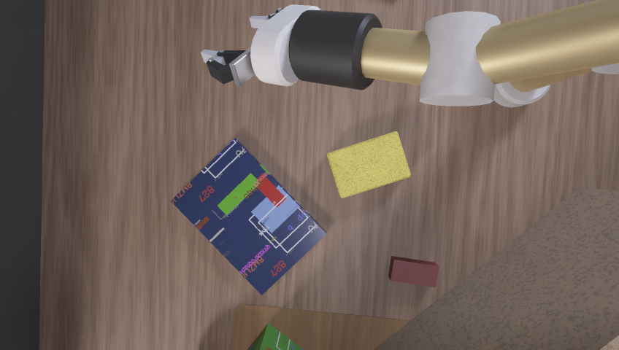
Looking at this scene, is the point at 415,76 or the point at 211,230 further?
the point at 211,230

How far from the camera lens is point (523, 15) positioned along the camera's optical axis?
493 millimetres

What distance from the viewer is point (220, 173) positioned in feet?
1.65

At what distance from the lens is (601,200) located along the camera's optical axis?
44.4cm

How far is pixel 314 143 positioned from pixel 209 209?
164mm

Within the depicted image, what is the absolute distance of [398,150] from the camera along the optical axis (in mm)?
477

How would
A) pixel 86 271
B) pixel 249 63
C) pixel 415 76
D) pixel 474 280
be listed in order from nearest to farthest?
pixel 415 76, pixel 249 63, pixel 474 280, pixel 86 271

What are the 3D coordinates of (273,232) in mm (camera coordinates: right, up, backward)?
(-47, -75, -503)

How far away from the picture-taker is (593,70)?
31.8cm

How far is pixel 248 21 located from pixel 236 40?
0.097 feet

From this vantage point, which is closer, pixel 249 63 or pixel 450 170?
pixel 249 63

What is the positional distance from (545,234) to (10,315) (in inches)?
26.23

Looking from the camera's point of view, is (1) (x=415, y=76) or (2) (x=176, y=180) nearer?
(1) (x=415, y=76)

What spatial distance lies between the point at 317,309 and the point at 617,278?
32.9 cm

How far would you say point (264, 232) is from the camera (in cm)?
50.3

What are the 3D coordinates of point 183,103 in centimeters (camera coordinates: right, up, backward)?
(-16.8, 9.5, -51.1)

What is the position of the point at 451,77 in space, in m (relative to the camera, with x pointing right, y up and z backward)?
(0.098, 0.067, -0.265)

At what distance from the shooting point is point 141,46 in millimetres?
509

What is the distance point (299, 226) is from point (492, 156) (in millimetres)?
268

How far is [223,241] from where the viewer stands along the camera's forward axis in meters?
0.51

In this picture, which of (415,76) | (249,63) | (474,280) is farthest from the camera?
(474,280)

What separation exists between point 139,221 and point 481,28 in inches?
18.22

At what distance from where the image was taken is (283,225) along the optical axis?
1.647ft
